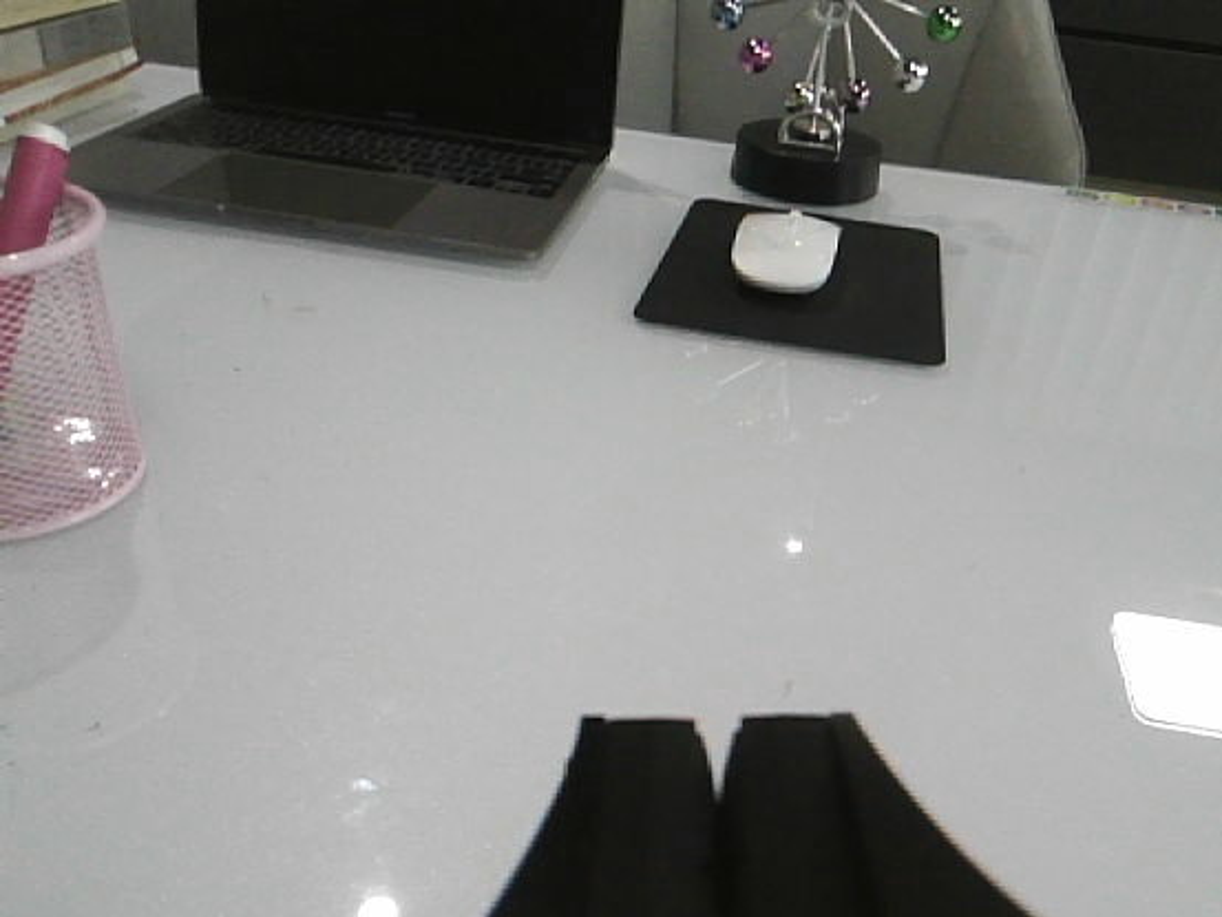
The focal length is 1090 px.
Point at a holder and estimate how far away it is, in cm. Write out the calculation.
Location: (71, 451)
Edges: (72, 186), (72, 522)
Span in pixels = 522 - 186 = 336 px
Real span ≈ 11.4 cm
Depth = focal length * real span / span in pixels = 1090 * 11.4 / 336 = 37.0 cm
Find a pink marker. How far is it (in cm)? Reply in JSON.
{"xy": [40, 149], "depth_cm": 35.7}
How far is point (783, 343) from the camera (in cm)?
55.6
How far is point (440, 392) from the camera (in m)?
0.481
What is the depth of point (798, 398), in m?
0.512
